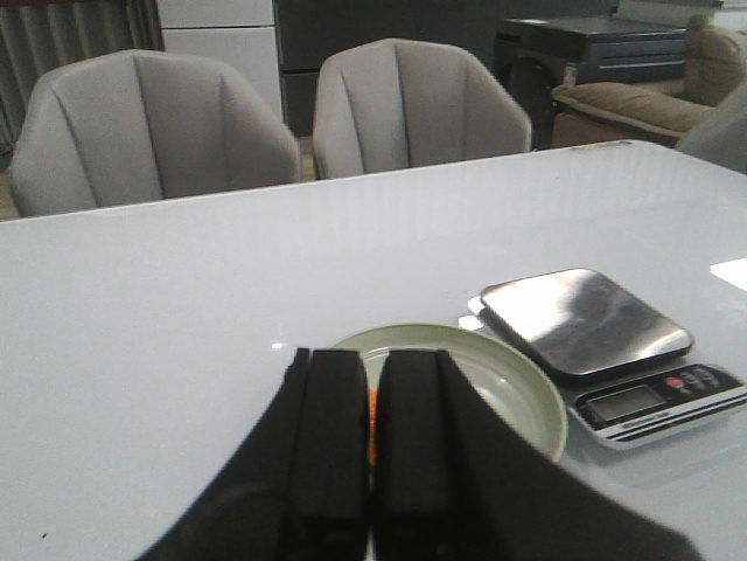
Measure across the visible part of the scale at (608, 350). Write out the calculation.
True span ≈ 19.7 cm
Opposite edges: (528, 278), (687, 428)
Span in pixels = √((687 - 528)² + (428 - 278)²) = 219 px
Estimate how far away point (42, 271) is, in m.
0.680
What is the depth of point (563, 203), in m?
0.849
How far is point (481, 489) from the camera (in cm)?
7.1
